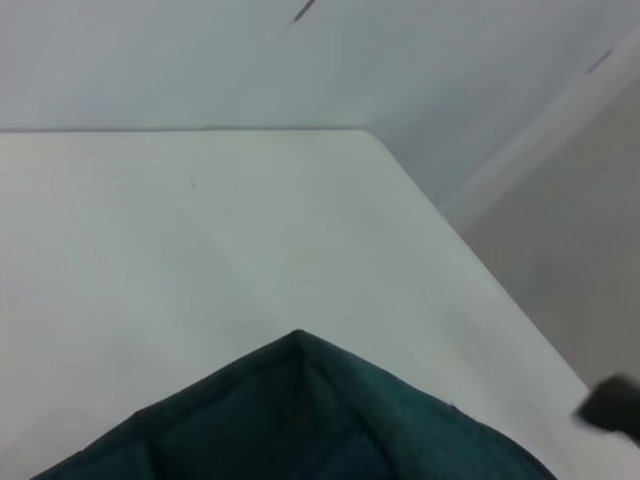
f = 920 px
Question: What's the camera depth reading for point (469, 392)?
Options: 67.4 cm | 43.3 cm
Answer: 67.4 cm

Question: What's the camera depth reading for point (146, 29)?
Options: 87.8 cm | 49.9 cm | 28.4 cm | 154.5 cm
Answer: 49.9 cm

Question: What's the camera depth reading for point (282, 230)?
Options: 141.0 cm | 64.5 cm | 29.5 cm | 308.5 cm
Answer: 64.5 cm

